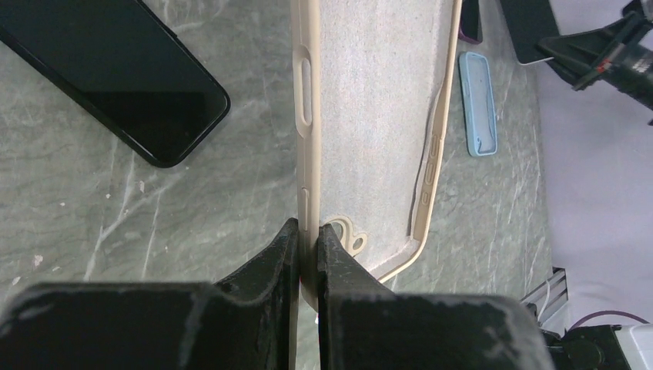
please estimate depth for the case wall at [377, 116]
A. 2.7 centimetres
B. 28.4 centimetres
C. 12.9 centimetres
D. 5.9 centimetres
C. 12.9 centimetres
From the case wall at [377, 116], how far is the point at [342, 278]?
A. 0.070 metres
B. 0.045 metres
A. 0.070 metres
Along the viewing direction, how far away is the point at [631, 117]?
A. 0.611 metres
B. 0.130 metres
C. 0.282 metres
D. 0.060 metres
A. 0.611 metres
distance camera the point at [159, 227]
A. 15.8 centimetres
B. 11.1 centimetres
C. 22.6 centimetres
C. 22.6 centimetres
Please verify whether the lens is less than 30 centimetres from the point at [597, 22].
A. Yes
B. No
B. No
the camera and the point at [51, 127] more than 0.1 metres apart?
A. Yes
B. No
A. Yes
